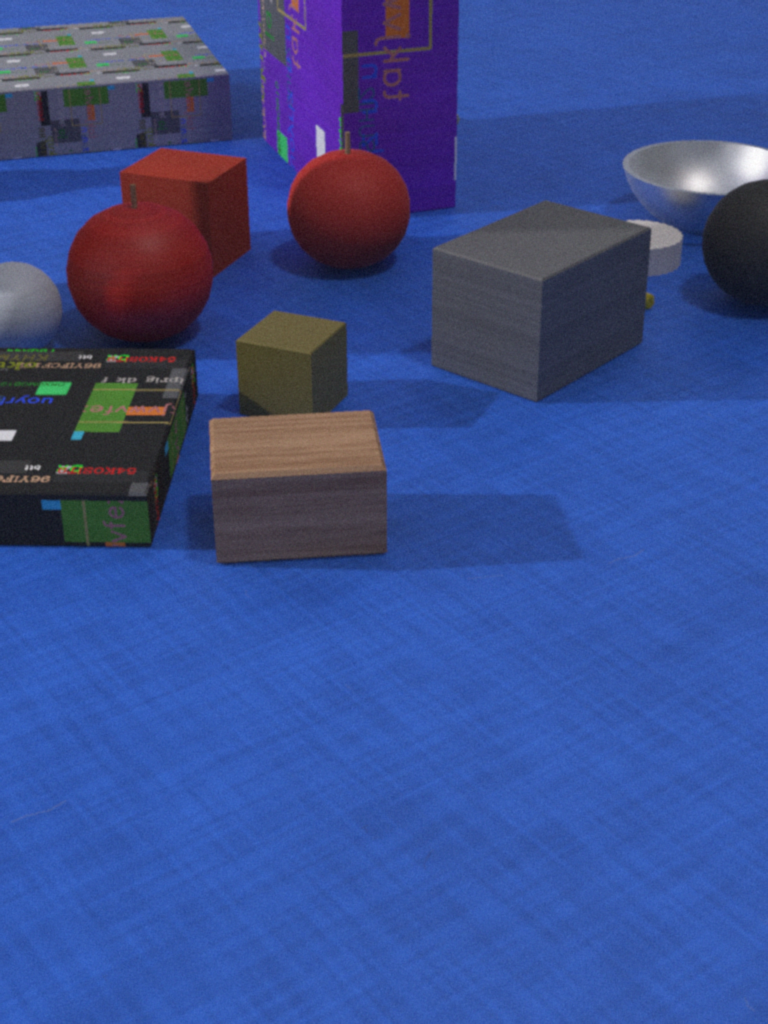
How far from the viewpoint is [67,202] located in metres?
0.855

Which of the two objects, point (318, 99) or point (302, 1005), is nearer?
point (302, 1005)

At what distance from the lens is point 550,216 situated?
673 mm

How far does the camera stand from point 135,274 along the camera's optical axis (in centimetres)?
65.5

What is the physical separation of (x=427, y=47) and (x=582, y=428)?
0.903 feet

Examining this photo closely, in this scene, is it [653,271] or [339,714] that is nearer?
[339,714]

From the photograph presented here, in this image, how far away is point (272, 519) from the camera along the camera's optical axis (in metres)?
0.524

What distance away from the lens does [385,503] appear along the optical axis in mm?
525

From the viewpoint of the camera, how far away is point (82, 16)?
4.077 ft

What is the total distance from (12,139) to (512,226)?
0.382 metres

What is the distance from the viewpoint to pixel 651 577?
1.716 feet

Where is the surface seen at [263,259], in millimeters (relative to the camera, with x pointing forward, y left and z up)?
(779, 60, 125)

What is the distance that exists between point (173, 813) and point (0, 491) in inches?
6.25

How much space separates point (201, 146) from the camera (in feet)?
3.091

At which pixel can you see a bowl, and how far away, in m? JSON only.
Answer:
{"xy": [691, 174], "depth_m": 0.845}

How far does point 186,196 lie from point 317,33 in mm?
136

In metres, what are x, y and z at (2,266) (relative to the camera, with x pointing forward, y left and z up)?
(0.663, 0.161, 0.104)

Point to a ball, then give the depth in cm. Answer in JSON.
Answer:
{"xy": [27, 306], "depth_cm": 65.7}

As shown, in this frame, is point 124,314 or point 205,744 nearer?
point 205,744
